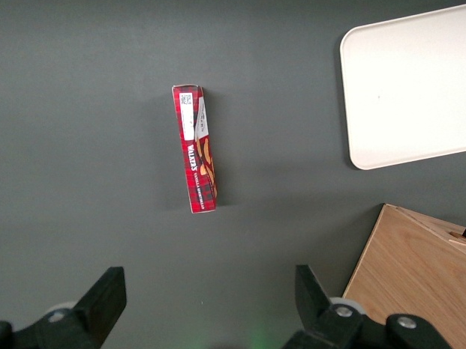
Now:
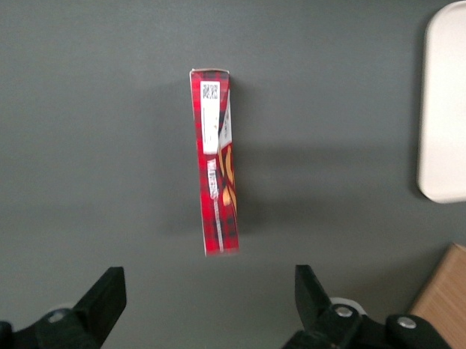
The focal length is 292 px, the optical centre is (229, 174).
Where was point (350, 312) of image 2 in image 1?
on the gripper
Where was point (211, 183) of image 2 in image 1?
[192, 160]
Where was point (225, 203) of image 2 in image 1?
[202, 173]
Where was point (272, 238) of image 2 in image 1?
[245, 206]
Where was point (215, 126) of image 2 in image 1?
[191, 122]
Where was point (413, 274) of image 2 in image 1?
[356, 229]
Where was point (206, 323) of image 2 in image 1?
[200, 278]
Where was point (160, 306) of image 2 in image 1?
[164, 267]
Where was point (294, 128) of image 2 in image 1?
[253, 122]
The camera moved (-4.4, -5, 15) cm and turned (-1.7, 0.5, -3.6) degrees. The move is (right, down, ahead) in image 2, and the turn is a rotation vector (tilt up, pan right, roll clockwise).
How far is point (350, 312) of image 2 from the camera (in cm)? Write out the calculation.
In image 1: it moves with the camera, so can't triangulate
Estimated depth ≈ 10.1 cm
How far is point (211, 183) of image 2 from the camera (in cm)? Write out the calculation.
In image 1: (192, 160)
Lens distortion: small
With the camera's turn undone = (192, 160) rotated by (1.7, -0.5, 3.6) degrees = (191, 149)
Disparity in y = 149 - 183 = -34 px
Pixels from centre = 149 - 174 = -25 px
Depth = (focal length · move down - pixels from centre · move ahead) / disparity = (292 · (-5) - (-25) · 15) / (-34) = (-1460 - (-375)) / (-34) = -1085 / (-34) = 31.9 cm
